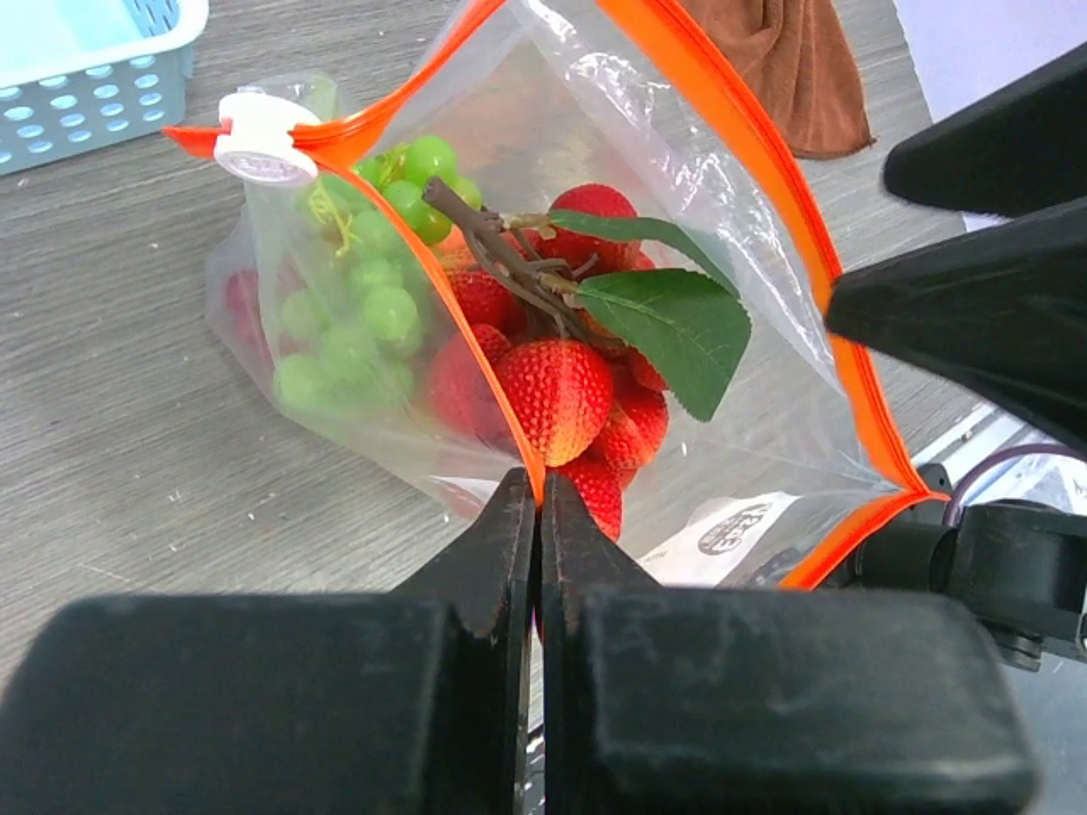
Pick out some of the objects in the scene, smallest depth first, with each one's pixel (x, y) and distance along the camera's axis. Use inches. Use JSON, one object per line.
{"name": "red artificial lychee", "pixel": [559, 391], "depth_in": 7.3}
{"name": "red artificial lychee", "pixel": [576, 250], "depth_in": 7.6}
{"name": "red artificial lychee", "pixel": [610, 347], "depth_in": 8.0}
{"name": "red artificial lychee", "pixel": [481, 297], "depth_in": 8.1}
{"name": "red artificial lychee", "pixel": [641, 369], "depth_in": 8.2}
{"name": "red artificial lychee", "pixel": [622, 377], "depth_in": 8.3}
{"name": "red artificial lychee", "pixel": [636, 427], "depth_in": 8.3}
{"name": "light blue plastic basket", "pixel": [77, 77], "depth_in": 9.1}
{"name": "red artificial lychee", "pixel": [242, 286], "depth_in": 12.3}
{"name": "red artificial lychee", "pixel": [247, 328], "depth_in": 12.4}
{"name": "brown cloth", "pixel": [795, 55], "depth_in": 18.2}

